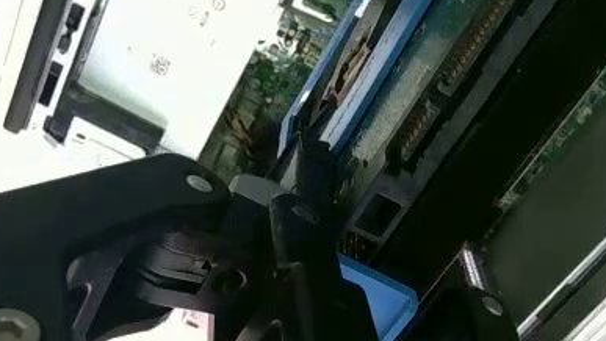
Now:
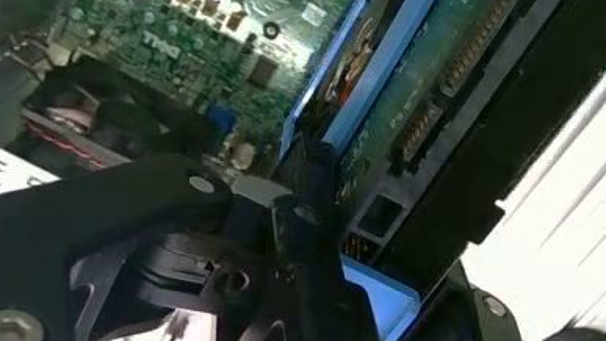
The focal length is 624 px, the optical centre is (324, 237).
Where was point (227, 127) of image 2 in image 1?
hidden
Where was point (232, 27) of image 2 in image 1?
hidden
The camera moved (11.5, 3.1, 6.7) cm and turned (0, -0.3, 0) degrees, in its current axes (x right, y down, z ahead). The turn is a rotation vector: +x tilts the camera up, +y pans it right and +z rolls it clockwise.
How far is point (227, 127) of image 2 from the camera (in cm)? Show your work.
Match in image 1: hidden, so can't triangulate
Estimated depth ~ 44.4 cm
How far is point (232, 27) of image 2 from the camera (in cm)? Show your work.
Match in image 1: hidden, so can't triangulate
Estimated depth ~ 41.0 cm
